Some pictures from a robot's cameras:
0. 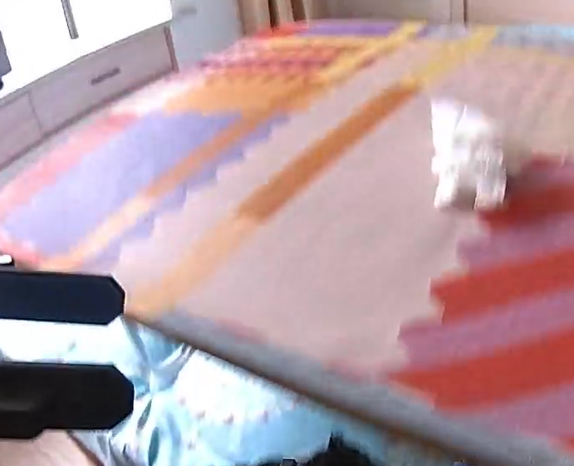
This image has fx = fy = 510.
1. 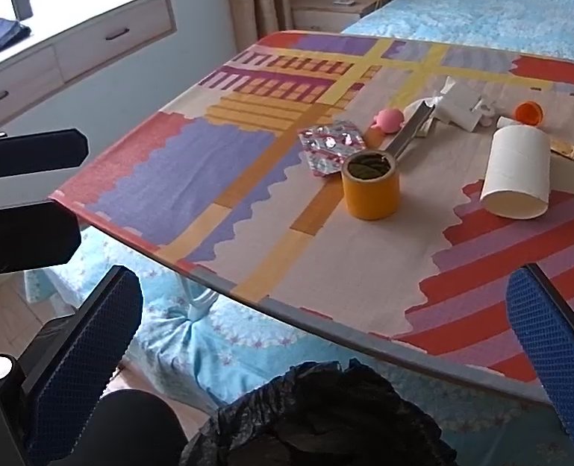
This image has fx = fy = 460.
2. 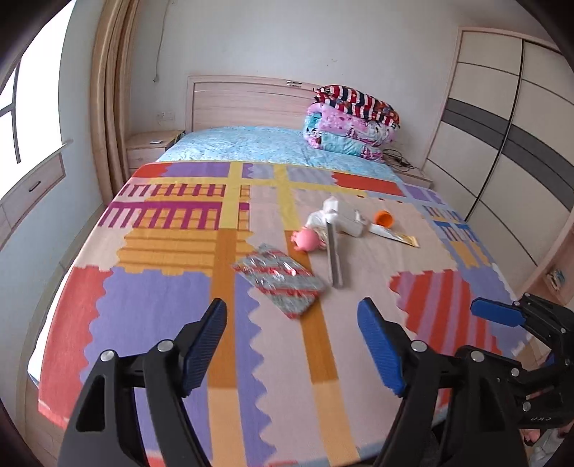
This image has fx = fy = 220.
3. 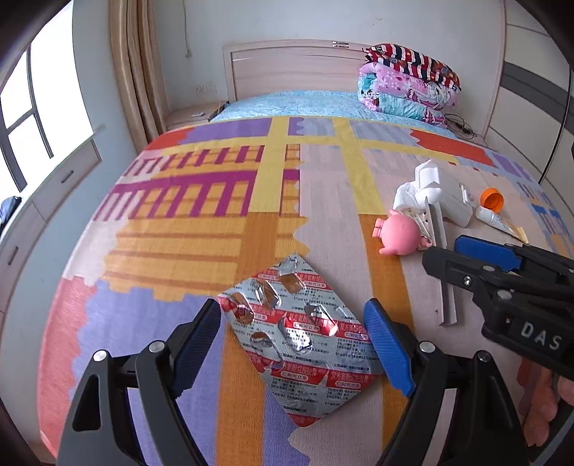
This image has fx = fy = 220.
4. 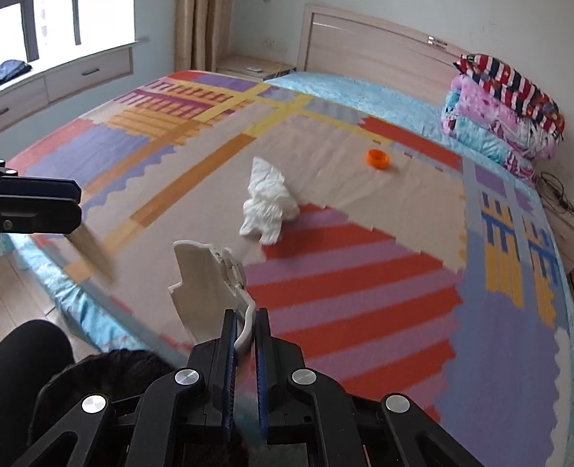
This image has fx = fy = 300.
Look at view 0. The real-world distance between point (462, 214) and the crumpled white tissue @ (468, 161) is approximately three centimetres.
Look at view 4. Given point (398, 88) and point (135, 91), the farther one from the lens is point (398, 88).
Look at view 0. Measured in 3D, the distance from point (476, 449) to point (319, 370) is six centimetres.
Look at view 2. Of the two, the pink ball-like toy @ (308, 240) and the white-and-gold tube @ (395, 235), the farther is the white-and-gold tube.
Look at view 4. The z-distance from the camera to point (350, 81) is one hundred seventy-three centimetres.
